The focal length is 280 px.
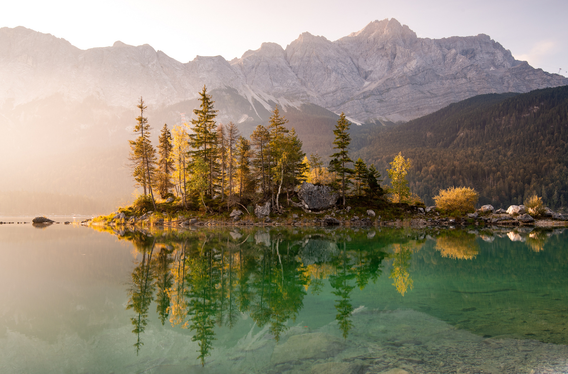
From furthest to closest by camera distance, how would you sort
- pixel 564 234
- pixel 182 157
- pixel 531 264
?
1. pixel 182 157
2. pixel 564 234
3. pixel 531 264

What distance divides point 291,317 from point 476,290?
895 centimetres

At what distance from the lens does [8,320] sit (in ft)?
28.4

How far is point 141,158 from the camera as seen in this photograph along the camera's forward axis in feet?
171

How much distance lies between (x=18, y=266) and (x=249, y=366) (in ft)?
56.0

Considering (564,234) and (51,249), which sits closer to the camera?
(51,249)

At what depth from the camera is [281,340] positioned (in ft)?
25.2

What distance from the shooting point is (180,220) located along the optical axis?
50.2 metres

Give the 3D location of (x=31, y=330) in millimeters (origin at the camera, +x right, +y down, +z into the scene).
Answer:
(-7117, 4051, 8016)

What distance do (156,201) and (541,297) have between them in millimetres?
57731

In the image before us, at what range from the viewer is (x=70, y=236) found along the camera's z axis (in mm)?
32094

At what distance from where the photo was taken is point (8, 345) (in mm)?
7164

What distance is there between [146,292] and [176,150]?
43231 millimetres

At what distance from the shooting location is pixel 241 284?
42.7 ft

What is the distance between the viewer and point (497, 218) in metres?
57.4

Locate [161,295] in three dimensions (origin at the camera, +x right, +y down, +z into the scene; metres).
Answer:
(-4.84, 4.28, 11.22)

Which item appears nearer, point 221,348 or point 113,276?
point 221,348

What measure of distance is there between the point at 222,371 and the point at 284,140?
1960 inches

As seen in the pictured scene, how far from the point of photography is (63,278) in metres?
13.6

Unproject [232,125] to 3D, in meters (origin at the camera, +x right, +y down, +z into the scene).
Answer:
(-9.76, -11.61, 53.47)

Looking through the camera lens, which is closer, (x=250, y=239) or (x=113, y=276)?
(x=113, y=276)

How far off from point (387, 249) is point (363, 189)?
38.0m

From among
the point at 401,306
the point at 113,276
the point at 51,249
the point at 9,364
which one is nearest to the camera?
the point at 9,364
